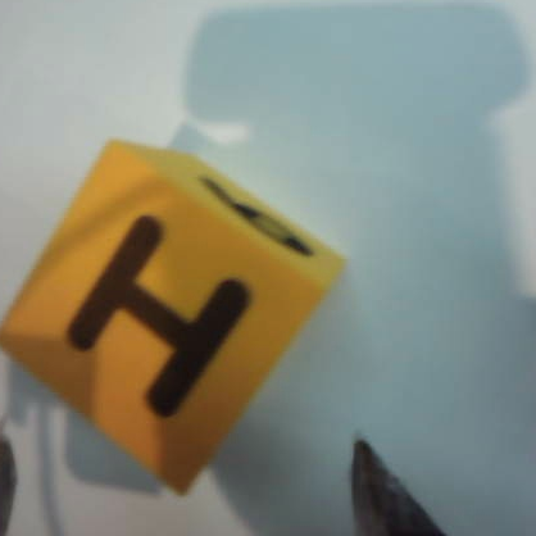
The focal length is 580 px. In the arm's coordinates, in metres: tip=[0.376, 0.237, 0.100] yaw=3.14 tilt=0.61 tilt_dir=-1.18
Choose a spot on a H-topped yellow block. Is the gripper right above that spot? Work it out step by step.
H-topped yellow block: at (171, 336)
Where the gripper would land: (192, 441)
Offset right in the image: about -0.003 m
Offset up in the image: about 0.018 m
Image right, in the arm's axes = (cos(yaw), sin(yaw)) = (cos(3.14), sin(3.14)) = (-1.000, 0.002)
Image up, in the arm's axes = (-sin(yaw), cos(yaw)) = (-0.002, -1.000)
Move = offset right * image right + offset up * image up = -0.003 * (-1.000, 0.002) + 0.018 * (-0.002, -1.000) = (0.003, -0.018) m
Goal = tip + move = (0.376, 0.237) + (0.003, -0.018) = (0.379, 0.219) m
Distance to move = sqrt(0.003^2 + (-0.018)^2) = 0.018 m
Lined up (within 0.02 m)? 0.018 < 0.02, so yes
